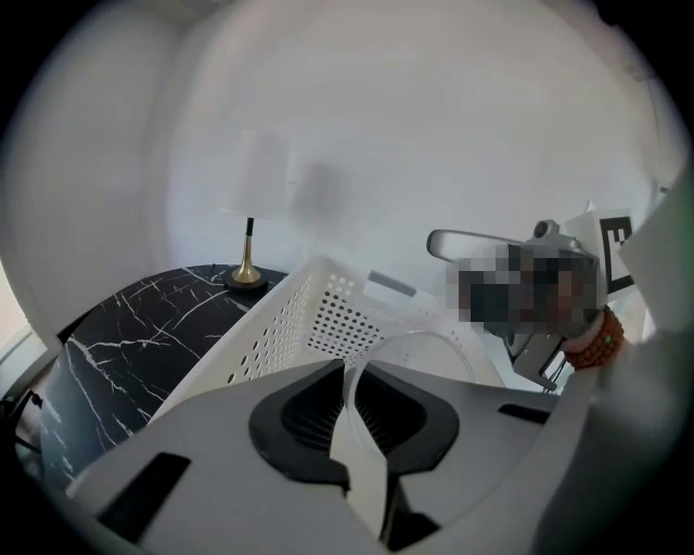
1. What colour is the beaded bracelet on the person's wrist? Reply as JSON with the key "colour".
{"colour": "reddish-brown"}
2. Is the camera more than 50 cm away from the white perforated basket at (325,314)? Return a boolean.
False
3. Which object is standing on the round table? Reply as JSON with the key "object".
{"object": "lamp"}
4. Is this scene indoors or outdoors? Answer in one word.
Indoors
